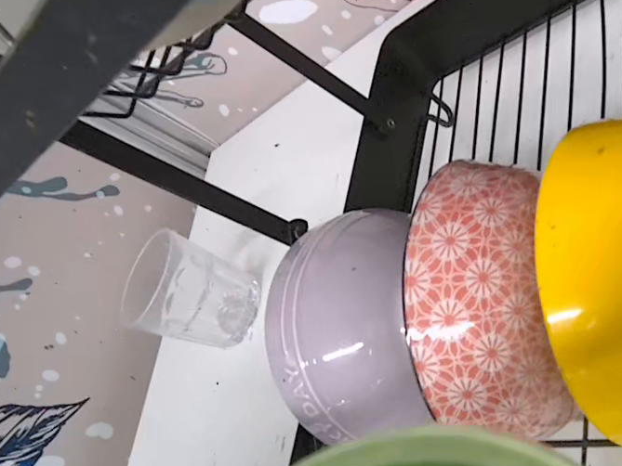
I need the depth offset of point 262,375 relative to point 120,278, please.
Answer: approx. -28.2cm
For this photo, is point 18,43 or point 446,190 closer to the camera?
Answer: point 18,43
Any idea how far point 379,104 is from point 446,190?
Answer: approx. 18.7cm
